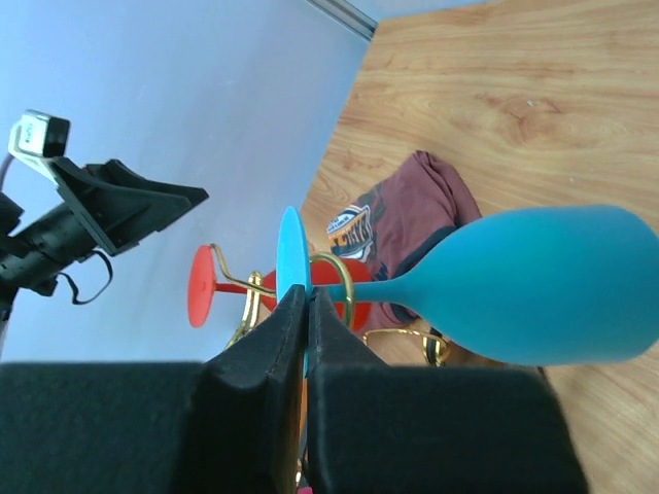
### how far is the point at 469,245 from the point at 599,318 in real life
around 6.0 cm

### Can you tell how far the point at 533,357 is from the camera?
around 17.1 cm

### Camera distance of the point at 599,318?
around 16.3 cm

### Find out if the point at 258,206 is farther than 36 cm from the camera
yep

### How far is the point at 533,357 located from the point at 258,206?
around 75.2 cm

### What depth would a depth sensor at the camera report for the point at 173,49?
around 69.5 cm

